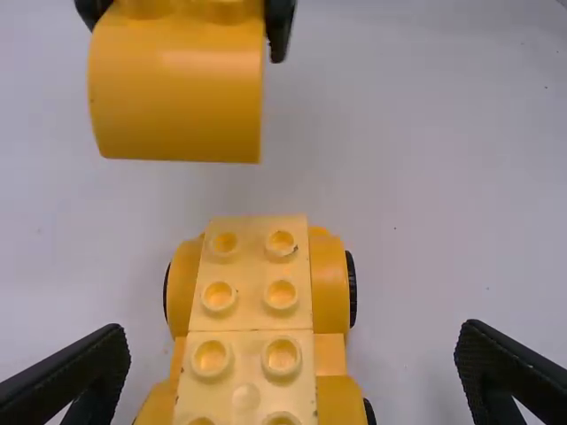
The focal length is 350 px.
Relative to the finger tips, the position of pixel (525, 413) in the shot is lower.
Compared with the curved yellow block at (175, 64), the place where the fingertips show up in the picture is lower.
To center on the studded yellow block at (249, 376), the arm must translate left.
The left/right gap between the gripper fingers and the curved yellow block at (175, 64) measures 22 millimeters to the left.
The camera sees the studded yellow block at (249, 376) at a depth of 79 millimeters.
